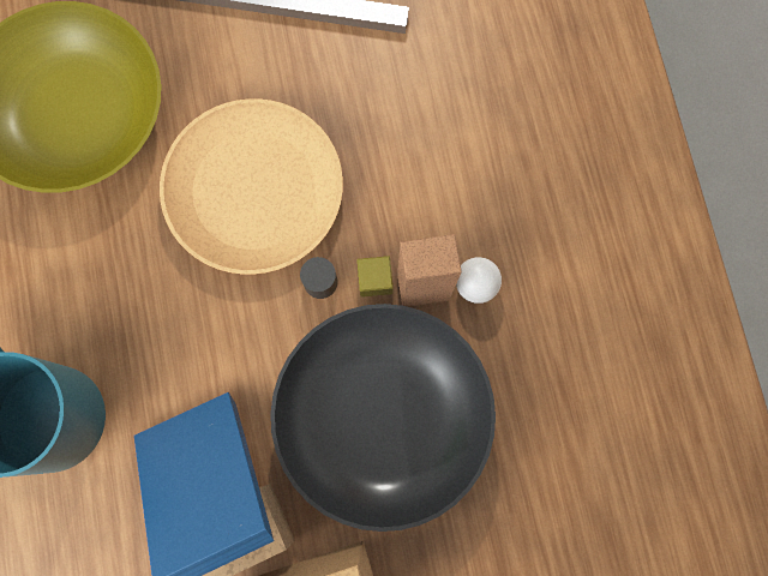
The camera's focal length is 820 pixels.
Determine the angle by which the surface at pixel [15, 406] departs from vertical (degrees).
90 deg
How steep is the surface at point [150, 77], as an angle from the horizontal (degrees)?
53 deg
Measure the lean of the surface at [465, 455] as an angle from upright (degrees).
45 deg
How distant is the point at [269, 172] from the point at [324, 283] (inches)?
4 inches
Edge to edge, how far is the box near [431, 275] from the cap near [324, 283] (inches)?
2 inches
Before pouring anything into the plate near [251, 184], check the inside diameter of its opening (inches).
5 inches
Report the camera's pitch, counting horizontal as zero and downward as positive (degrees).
79 deg
